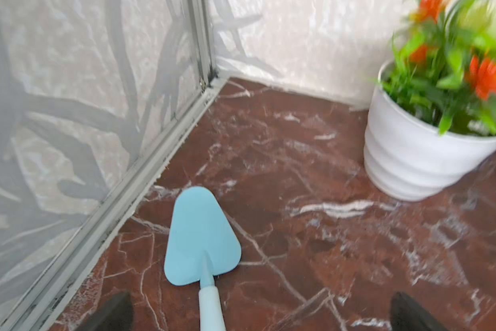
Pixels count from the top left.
Operator: In the unaltered camera image, is the potted plant seen at 437,116 to the left or right of the gripper?
Robot: right
Operator: Suppose a fan blew on the potted plant seen at 437,116 from the side that faces away from the centre of the picture. Which way would it get pushed, right or left?
Robot: left
